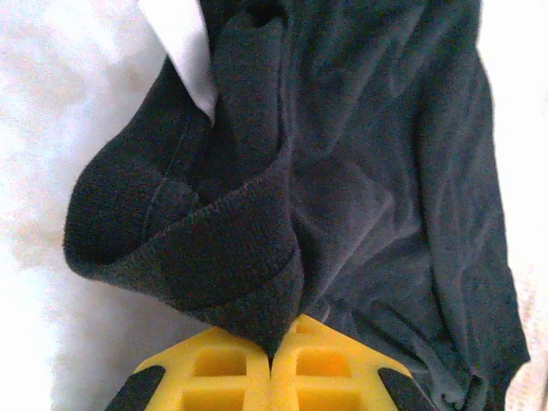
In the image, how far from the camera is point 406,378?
2.36 inches

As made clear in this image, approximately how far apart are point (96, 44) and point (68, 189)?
0.223 feet

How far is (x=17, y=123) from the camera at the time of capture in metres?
0.141

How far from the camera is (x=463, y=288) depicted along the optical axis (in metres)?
0.348

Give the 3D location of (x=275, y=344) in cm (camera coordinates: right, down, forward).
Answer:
(0.1, 2.9, 7.2)

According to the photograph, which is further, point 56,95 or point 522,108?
point 522,108

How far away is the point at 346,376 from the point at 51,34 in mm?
173

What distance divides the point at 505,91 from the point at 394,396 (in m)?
0.422

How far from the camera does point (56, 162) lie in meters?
0.151

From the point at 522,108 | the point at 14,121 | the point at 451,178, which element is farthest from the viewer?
the point at 522,108

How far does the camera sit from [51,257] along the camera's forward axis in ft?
0.503

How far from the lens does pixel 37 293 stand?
0.497 feet

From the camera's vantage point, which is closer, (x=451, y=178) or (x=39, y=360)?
(x=39, y=360)

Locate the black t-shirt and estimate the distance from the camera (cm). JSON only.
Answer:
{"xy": [368, 171], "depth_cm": 24.5}

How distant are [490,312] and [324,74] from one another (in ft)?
1.159

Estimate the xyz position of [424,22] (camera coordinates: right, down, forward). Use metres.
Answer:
(0.117, -0.139, 0.249)

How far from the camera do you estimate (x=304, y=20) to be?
8.06 inches

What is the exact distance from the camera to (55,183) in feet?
0.495
